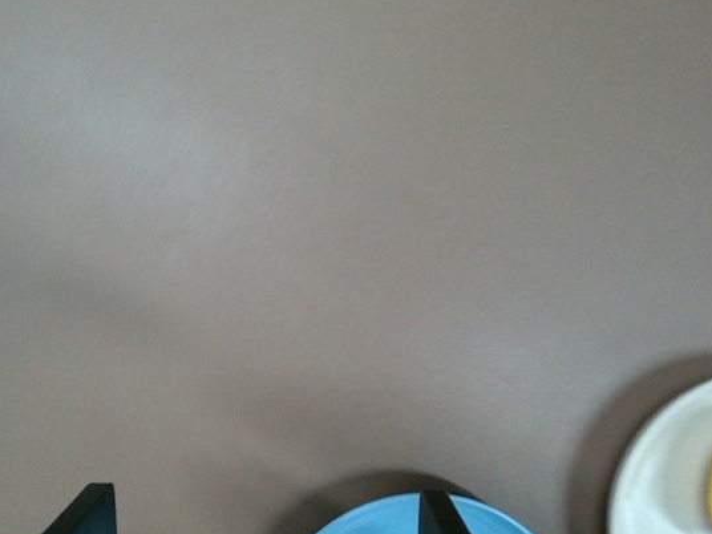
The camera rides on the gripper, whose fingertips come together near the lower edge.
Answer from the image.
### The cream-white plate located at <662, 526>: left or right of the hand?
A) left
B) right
B) right

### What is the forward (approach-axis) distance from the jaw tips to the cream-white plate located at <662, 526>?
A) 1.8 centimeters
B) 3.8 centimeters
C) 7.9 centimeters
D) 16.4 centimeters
D) 16.4 centimeters

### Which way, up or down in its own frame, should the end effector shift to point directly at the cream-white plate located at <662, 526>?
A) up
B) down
B) down

